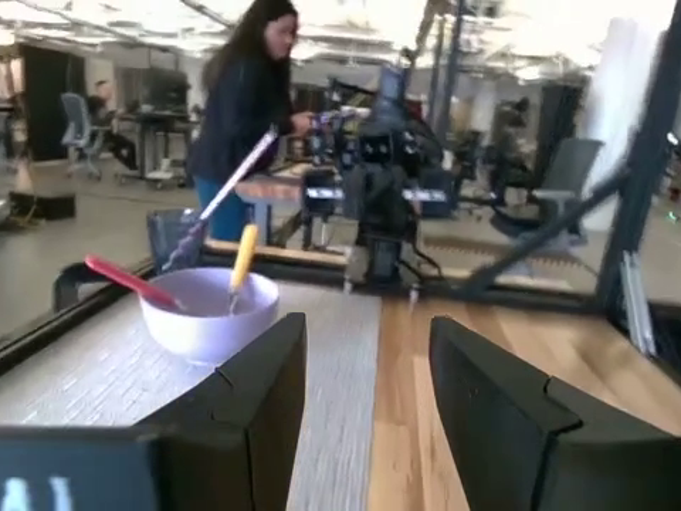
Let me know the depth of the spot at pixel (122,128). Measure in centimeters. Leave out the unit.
455.1
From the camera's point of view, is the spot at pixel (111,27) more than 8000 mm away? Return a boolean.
false
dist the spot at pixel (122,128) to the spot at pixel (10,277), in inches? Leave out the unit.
85.7
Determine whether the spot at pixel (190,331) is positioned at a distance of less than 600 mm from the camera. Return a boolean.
true
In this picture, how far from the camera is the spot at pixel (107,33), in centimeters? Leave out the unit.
426.7
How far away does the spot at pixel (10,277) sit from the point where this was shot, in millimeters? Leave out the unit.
2892
